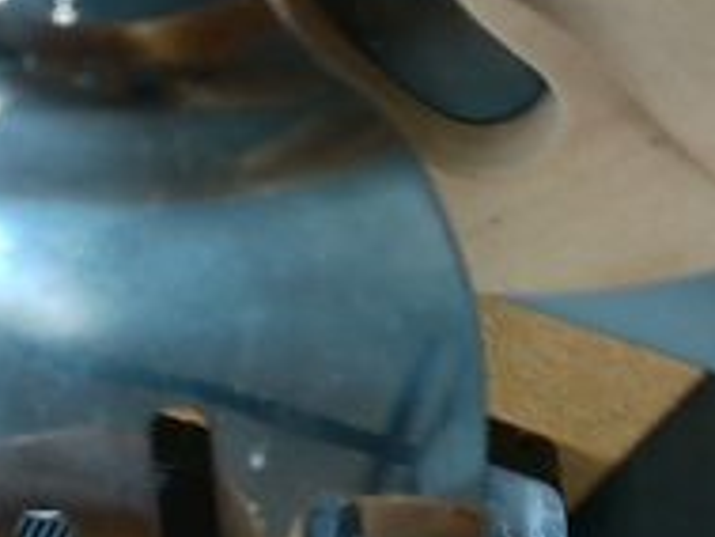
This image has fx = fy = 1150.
1. please estimate depth for pixel (x=546, y=225)
Roughly is fine.
roughly 16 cm
2. Tell me how far into the scene pixel (x=622, y=474) sits, measured from the camera. Roughly is fine.
roughly 60 cm
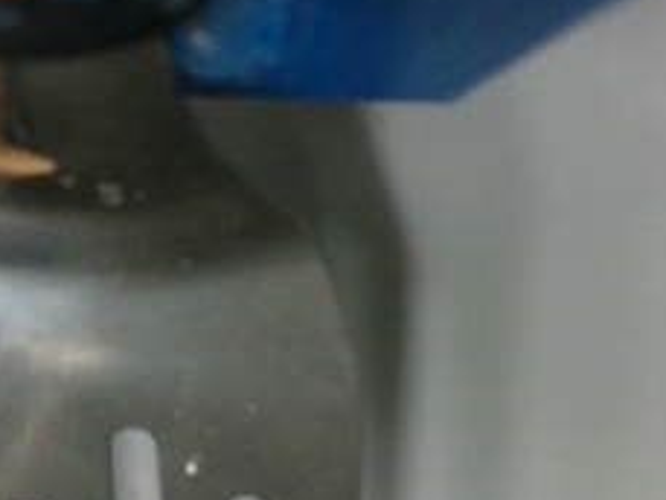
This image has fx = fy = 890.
3. please estimate depth for pixel (x=449, y=140)
Roughly is fine.
roughly 9 cm
4. Tell me how far into the scene pixel (x=385, y=120) sits, measured from the camera. Roughly is fine.
roughly 9 cm
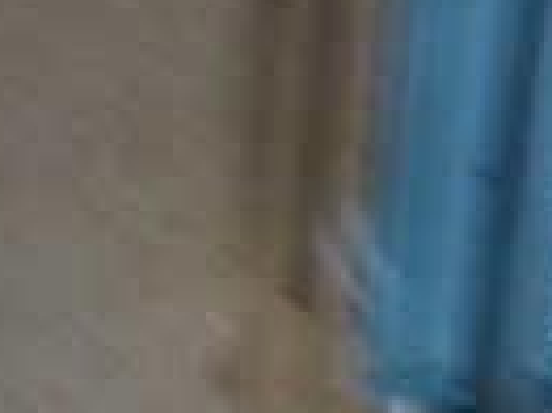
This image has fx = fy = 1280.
5. please estimate depth for pixel (x=288, y=2)
Roughly is fine.
roughly 31 cm
6. Tell me how far into the scene pixel (x=516, y=14) sits, measured from the camera. Roughly is fine.
roughly 26 cm
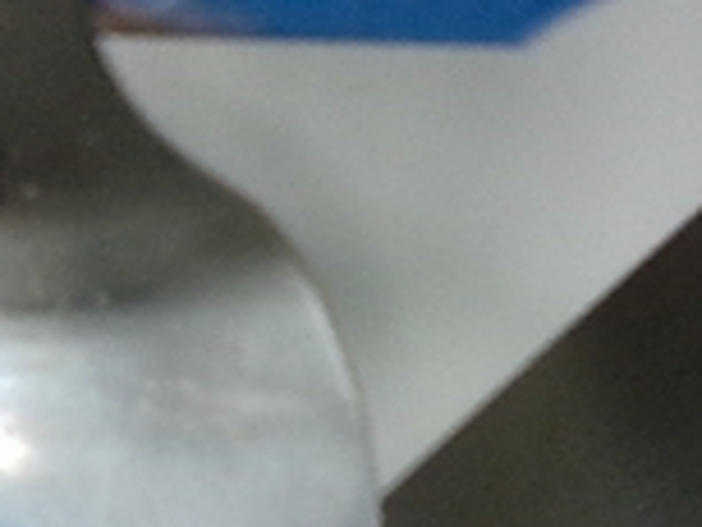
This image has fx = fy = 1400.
7. please estimate depth for pixel (x=401, y=112)
Roughly is fine.
roughly 18 cm
8. Tell me how far into the scene pixel (x=190, y=112) sits, measured from the camera. Roughly is fine.
roughly 18 cm
